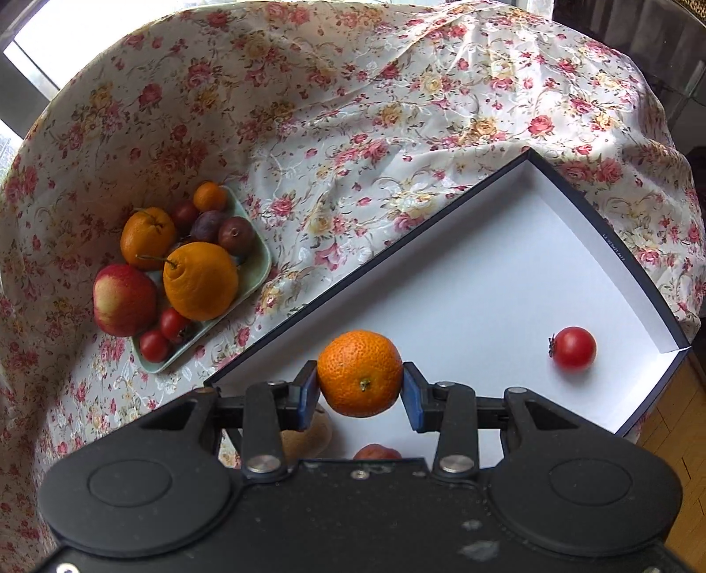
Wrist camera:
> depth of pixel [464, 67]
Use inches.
11.6 inches.
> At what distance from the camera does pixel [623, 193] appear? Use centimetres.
22.3 centimetres.
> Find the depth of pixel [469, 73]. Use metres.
0.294 metres.
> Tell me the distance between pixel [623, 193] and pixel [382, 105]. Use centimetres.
25.9 centimetres.
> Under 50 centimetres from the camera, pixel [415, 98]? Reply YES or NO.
YES.
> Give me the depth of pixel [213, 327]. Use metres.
0.290 metres.
